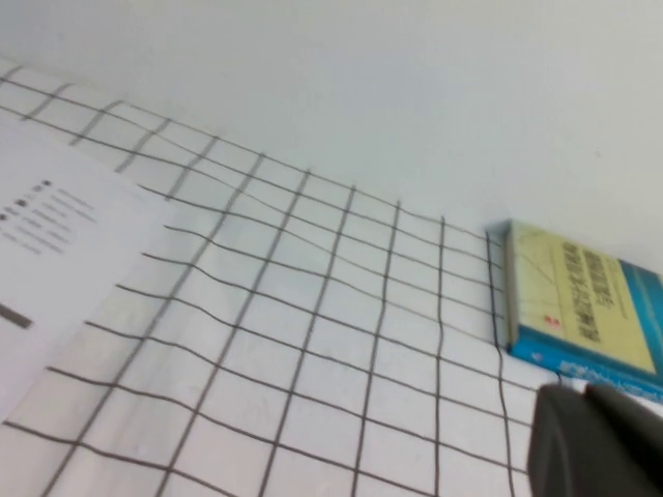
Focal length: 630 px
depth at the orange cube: orange cube not visible
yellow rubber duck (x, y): yellow rubber duck not found
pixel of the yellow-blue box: (579, 301)
